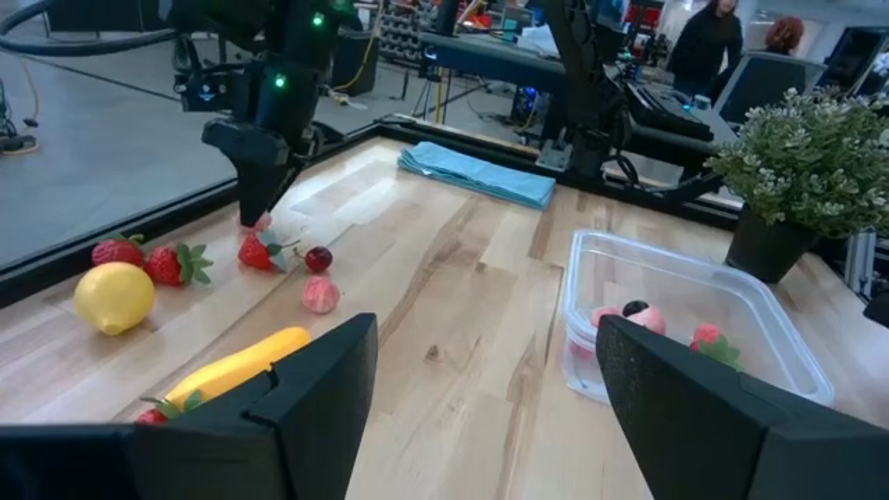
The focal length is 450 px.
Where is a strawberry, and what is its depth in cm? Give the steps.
Pixel: (174, 265)
Edges: (178, 243), (178, 285)
Apparent span = 285 − 243 = 42 px
Real span ≈ 3.4 cm
Depth = focal length × real span ÷ apparent span = 450 × 3.4 ÷ 42 = 36.4 cm
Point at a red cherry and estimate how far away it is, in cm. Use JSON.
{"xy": [320, 257], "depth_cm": 41.0}
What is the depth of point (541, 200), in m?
0.634
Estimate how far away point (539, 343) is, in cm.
37.4
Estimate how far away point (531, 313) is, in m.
0.411
